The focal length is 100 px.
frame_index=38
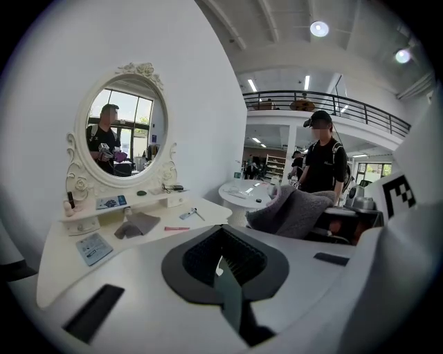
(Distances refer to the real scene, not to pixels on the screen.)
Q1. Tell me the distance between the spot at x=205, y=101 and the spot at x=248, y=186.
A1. approx. 1061 millimetres

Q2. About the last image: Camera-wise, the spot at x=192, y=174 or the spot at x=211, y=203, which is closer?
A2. the spot at x=211, y=203

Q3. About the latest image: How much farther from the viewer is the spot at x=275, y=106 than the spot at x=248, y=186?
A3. approx. 1825 millimetres

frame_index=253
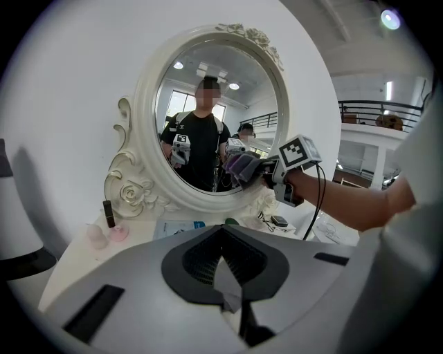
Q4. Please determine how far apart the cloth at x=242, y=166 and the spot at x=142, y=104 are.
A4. approx. 300 millimetres

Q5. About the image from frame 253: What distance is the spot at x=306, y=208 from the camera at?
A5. approx. 757 millimetres

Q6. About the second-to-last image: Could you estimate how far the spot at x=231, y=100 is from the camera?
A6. approx. 1212 millimetres

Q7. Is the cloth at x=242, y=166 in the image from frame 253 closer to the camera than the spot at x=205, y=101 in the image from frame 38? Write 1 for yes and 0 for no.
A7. 1

